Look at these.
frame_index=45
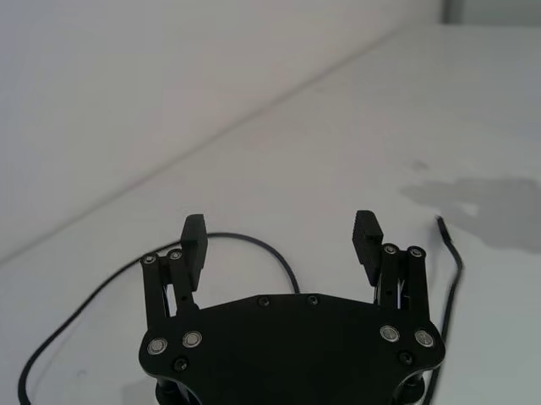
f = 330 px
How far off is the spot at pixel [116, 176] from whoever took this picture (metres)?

The depth is 0.463 m.

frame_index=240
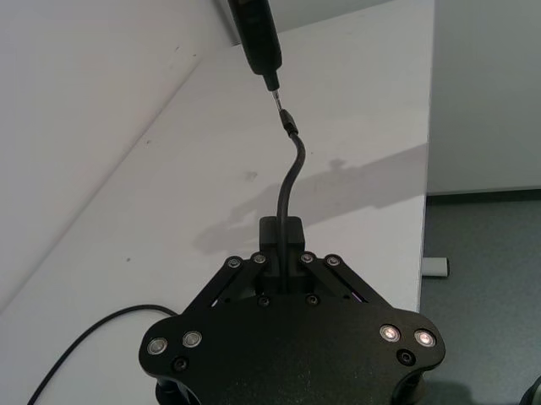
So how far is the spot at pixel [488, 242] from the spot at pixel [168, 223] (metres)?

roughly 1.073 m

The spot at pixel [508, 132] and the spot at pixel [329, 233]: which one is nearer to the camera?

It looks like the spot at pixel [329, 233] is nearer.

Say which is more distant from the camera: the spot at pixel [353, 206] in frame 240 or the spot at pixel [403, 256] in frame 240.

It's the spot at pixel [353, 206] in frame 240.

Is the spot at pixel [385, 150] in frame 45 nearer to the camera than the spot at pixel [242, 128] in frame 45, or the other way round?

The closer one is the spot at pixel [385, 150] in frame 45.

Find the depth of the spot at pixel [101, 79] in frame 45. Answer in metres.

0.412 m, roughly.

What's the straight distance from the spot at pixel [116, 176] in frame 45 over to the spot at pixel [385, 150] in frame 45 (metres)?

Just about 0.382 m.

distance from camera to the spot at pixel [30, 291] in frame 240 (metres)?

Close to 0.454 m.

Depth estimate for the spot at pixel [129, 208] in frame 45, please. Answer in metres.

0.465 m from the camera.

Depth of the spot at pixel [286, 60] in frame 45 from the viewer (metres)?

Its depth is about 0.626 m.

